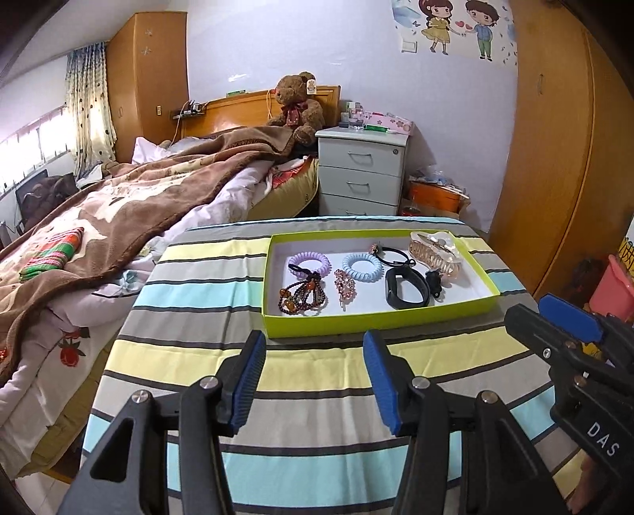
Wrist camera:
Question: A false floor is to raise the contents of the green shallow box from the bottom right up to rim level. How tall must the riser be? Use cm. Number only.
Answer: 3.1

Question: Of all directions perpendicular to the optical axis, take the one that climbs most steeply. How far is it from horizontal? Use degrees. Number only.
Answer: 54

